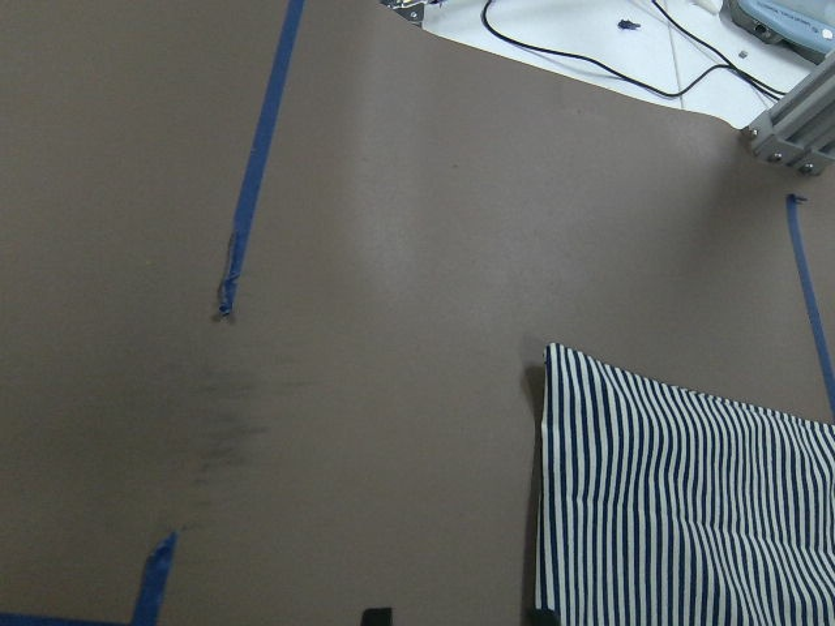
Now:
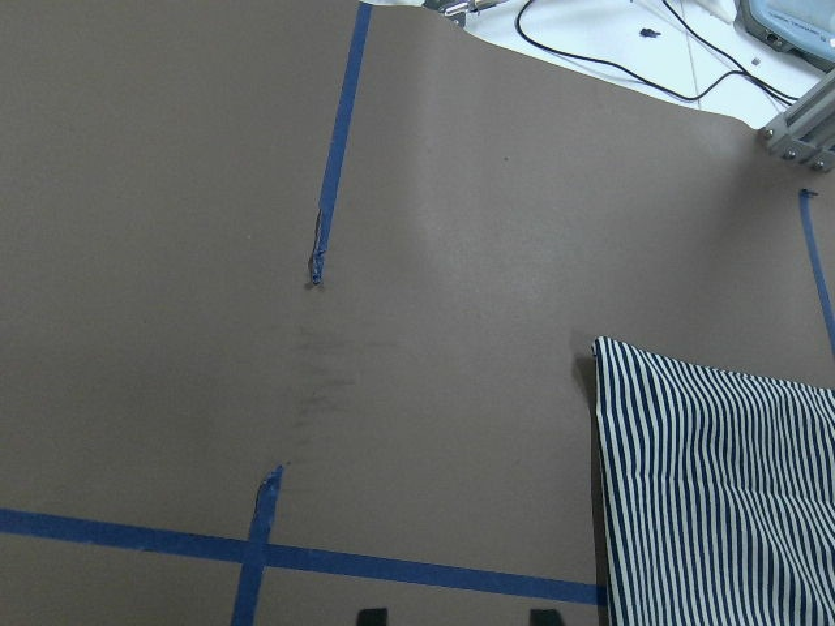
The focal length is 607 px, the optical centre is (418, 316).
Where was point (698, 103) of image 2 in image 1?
[680, 101]
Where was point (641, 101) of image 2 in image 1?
[612, 99]
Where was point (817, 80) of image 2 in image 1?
[807, 73]
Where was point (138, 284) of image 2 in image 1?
[14, 322]
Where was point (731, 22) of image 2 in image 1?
[716, 13]
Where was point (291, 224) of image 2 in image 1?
[201, 247]
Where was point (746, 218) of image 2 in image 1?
[726, 227]
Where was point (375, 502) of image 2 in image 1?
[284, 573]
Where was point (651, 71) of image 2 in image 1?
[630, 66]
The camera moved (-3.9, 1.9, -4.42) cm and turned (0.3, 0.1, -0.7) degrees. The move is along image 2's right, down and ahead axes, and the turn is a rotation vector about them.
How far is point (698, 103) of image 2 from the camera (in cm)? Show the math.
In image 1: (680, 101)
Lens distortion: small
With the camera's turn undone = (680, 101) rotated by (-0.3, -0.1, 0.7) degrees = (681, 108)
Disparity in x = 681 - 698 = -17 px
Pixels from centre = 681 - 418 = 263 px
Depth = (focal length * move right - pixels from centre * move ahead) / disparity = (607 * (-3.9) - 263 * (-4.42)) / (-17) = (-2367.3 - (-1162.46)) / (-17) = -1204.84 / (-17) = 70.9 cm
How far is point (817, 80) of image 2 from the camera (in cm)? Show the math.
In image 1: (807, 73)
Lens distortion: small
With the camera's turn undone = (807, 73) rotated by (-0.3, -0.1, 0.7) degrees = (808, 82)
Disparity in x = 808 - 817 = -9 px, too small to triangulate
Depth by eye ~ 81.7 cm
